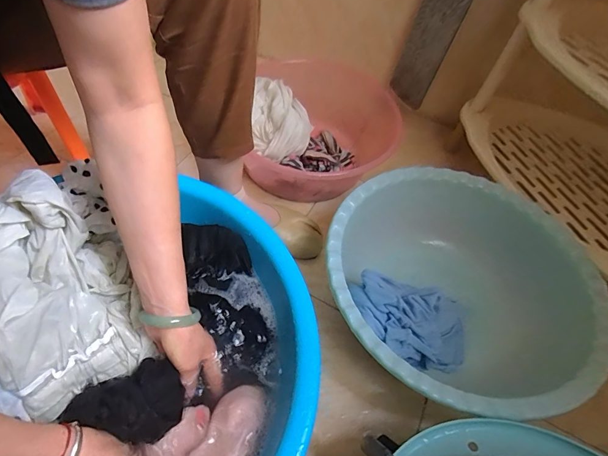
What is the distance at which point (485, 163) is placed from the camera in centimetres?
73.8

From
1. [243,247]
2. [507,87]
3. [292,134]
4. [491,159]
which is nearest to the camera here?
[243,247]

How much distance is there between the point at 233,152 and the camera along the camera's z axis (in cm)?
49.5

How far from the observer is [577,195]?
0.735 meters

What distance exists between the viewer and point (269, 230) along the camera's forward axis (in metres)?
0.475

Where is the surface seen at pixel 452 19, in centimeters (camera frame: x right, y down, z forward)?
(27.1, -38.9, 71.5)

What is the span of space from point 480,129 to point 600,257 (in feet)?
0.976

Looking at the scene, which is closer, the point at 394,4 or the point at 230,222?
the point at 230,222

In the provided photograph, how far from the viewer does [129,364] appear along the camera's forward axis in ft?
1.332

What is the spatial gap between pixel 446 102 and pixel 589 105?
10.52 inches

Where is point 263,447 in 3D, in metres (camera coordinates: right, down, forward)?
(-0.044, 0.235, 0.377)

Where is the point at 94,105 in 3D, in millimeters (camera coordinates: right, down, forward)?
(-186, -109, 295)

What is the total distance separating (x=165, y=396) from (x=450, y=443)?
1.007 feet

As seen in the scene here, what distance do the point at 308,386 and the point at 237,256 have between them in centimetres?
19.7

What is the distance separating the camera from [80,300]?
37.6 centimetres

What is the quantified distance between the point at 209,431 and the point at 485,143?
27.49 inches

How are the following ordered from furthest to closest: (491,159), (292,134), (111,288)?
1. (491,159)
2. (292,134)
3. (111,288)

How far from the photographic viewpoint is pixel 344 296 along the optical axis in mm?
487

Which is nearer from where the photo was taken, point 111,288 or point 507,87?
point 111,288

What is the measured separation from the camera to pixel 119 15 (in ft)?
0.815

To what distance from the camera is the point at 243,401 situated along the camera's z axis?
0.406 metres

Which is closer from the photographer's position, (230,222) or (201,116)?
(201,116)

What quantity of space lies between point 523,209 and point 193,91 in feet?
1.798
